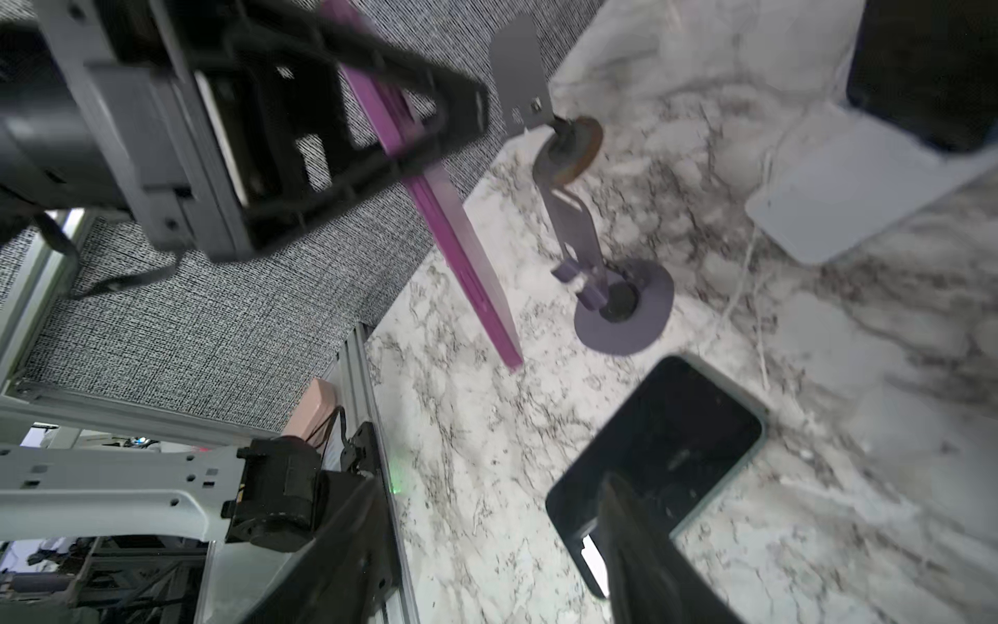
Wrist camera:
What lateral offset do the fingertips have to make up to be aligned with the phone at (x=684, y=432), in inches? About 5.0 in right, I think.
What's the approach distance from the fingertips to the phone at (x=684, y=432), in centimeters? Still 9.7 cm.
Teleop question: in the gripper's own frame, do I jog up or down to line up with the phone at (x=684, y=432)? The gripper should go down.
